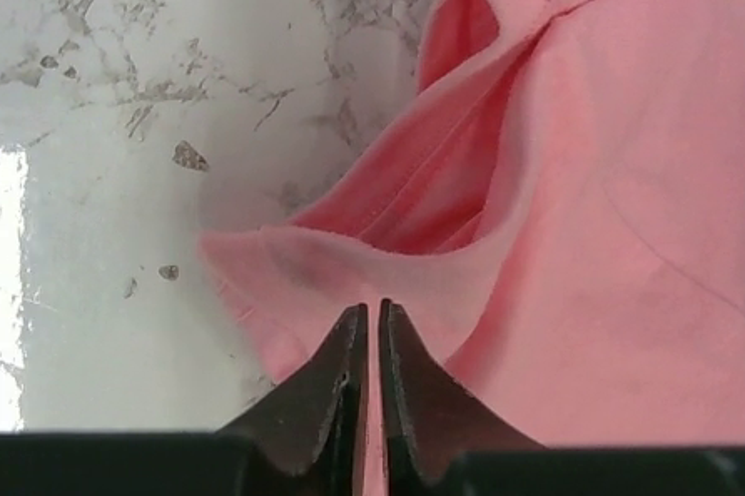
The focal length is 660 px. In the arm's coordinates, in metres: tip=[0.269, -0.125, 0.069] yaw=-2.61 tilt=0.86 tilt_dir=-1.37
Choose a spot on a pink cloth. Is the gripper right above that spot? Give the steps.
Pink cloth: at (567, 207)
Where the gripper would land: (307, 286)
Offset right in the picture ≈ 0.064 m
Offset up in the picture ≈ 0.025 m
Picture right, in the arm's axes = (cos(yaw), sin(yaw)) = (cos(-2.61), sin(-2.61)) = (-0.862, -0.507)
Picture up, in the arm's axes = (-sin(yaw), cos(yaw)) = (0.507, -0.862)
Move = offset right · picture right + offset up · picture up = 0.064 · (-0.862, -0.507) + 0.025 · (0.507, -0.862) = (-0.042, -0.054) m
Target = tip + move = (0.269, -0.125) + (-0.042, -0.054) = (0.227, -0.179) m
Distance to move = √((-0.042)² + (-0.054)²) = 0.068 m
Lined up (within 0.02 m)? 0.068 ≥ 0.02, so no
